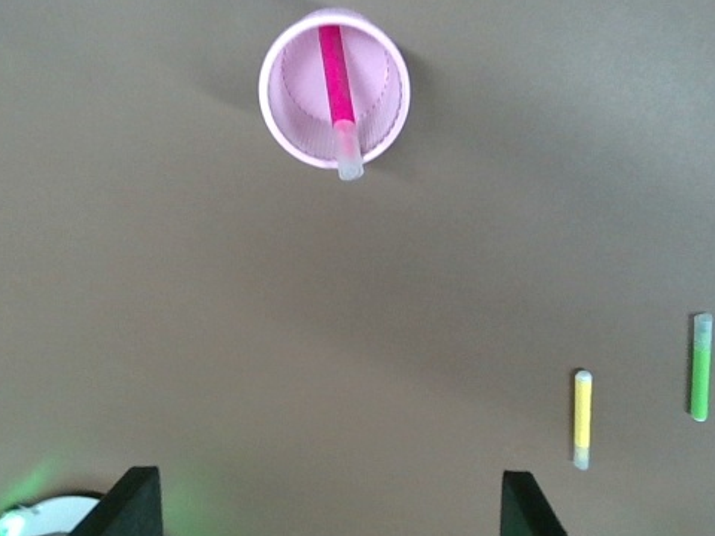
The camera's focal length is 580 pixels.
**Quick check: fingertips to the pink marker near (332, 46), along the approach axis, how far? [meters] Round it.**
0.24 m.

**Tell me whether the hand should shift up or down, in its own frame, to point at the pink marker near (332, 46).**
Up.

